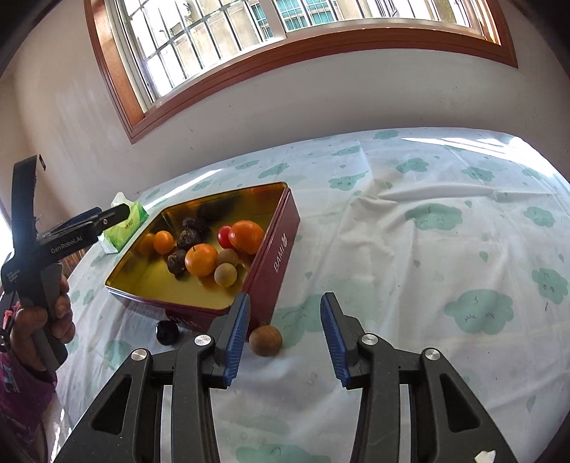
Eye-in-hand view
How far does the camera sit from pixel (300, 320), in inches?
6.6 in.
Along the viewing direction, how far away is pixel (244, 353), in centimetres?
16.1 cm.
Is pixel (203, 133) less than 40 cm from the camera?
No.
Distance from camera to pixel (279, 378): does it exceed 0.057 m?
Yes.
